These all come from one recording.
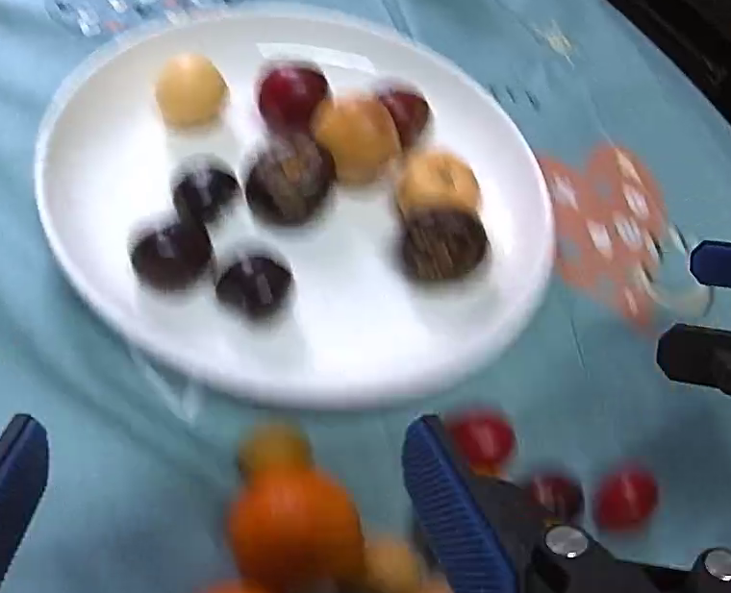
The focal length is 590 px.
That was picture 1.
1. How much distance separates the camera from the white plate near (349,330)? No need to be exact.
26 centimetres
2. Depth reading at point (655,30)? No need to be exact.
96 centimetres
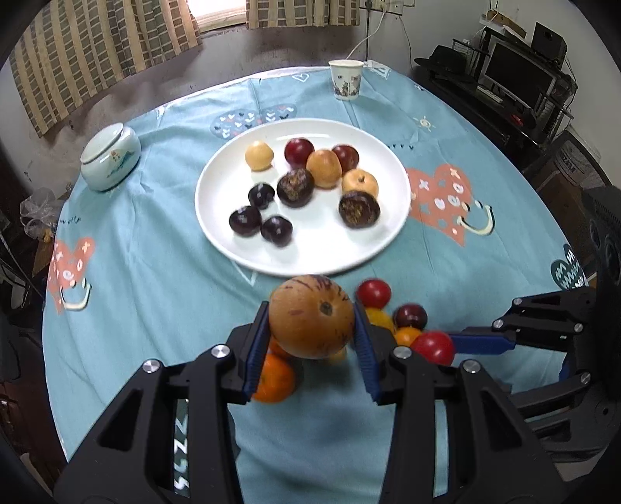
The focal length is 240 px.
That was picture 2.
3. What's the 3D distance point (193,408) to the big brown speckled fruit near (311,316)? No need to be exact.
6 centimetres
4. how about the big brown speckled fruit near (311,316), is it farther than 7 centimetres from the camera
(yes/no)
yes
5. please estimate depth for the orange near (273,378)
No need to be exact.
16 centimetres
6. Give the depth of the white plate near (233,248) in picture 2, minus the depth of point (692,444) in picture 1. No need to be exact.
-5 centimetres
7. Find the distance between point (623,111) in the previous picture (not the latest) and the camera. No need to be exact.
41 centimetres
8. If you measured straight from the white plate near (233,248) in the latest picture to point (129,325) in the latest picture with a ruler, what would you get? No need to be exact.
16 centimetres
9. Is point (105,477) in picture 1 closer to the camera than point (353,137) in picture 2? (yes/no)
yes
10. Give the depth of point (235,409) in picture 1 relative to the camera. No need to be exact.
23 centimetres
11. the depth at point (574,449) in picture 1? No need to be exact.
26 centimetres
